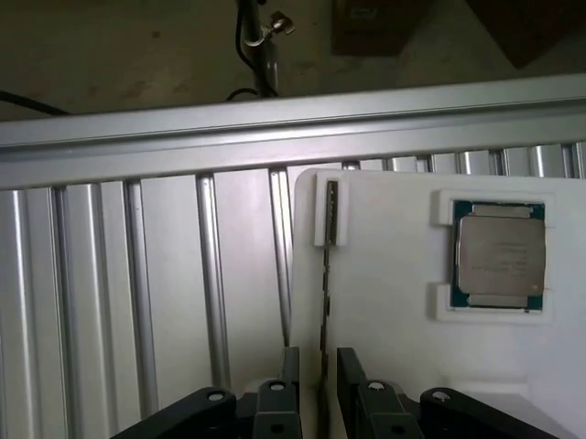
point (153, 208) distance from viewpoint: 7.6 in
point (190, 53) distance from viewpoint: 42.7 in
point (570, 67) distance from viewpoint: 42.6 in
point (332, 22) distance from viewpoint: 41.3 in
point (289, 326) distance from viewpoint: 7.5 in
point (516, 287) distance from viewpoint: 6.8 in
